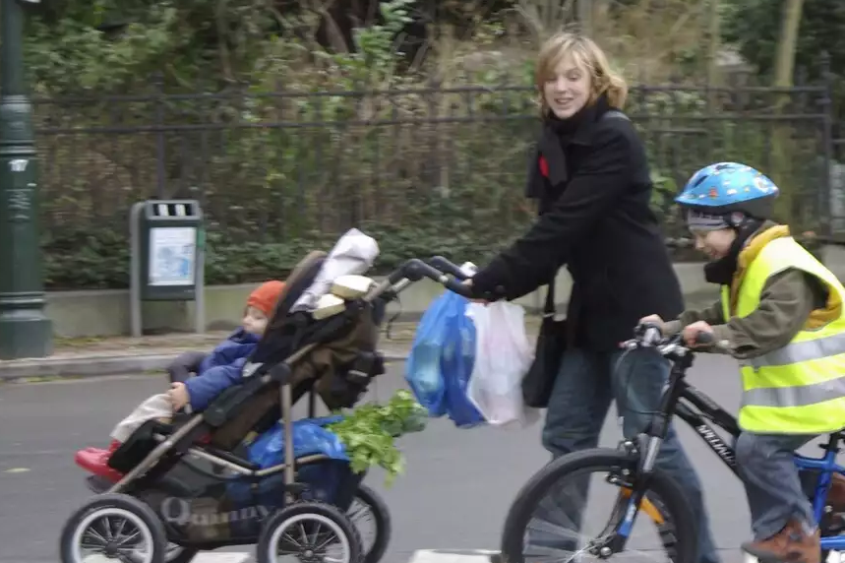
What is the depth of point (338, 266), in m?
6.672
